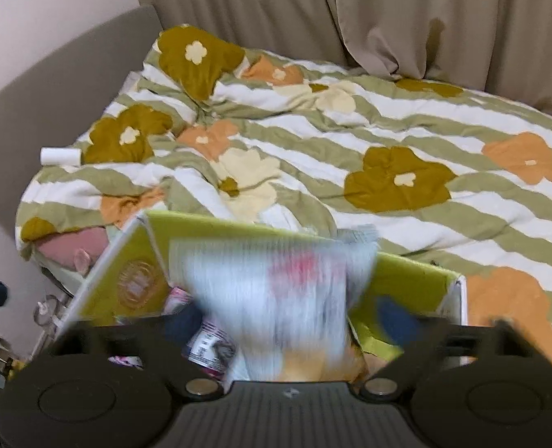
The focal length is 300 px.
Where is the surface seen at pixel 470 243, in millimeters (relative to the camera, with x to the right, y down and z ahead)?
(365, 36, 487)

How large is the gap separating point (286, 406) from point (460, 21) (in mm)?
1138

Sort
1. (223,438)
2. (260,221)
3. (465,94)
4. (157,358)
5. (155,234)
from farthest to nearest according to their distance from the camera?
1. (465,94)
2. (260,221)
3. (155,234)
4. (157,358)
5. (223,438)

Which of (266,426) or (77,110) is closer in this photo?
(266,426)

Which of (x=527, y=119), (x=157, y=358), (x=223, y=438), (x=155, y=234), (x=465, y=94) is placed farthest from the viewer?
(x=465, y=94)

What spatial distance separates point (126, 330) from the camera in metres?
0.080

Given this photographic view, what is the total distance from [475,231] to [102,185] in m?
0.804

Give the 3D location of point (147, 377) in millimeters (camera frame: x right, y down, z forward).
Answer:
(-28, 33, 56)

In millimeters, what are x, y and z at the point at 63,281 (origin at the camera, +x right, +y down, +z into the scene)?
(-655, 174, 756)

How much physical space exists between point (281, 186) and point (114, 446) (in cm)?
60.8

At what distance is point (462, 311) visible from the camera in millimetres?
143

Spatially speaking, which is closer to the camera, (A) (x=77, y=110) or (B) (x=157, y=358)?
(B) (x=157, y=358)

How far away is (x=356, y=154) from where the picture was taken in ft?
2.266

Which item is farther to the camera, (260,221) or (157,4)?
(157,4)

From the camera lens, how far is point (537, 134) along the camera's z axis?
0.605 metres

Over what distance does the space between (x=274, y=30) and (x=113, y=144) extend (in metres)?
0.795

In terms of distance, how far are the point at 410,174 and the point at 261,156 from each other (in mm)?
343

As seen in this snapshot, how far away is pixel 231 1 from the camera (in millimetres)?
1003

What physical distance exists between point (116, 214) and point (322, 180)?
473mm

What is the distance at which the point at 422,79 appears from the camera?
0.918m

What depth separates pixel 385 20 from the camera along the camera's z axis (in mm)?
831

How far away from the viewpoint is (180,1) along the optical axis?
1031 millimetres

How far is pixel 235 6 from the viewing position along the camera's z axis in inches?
40.18
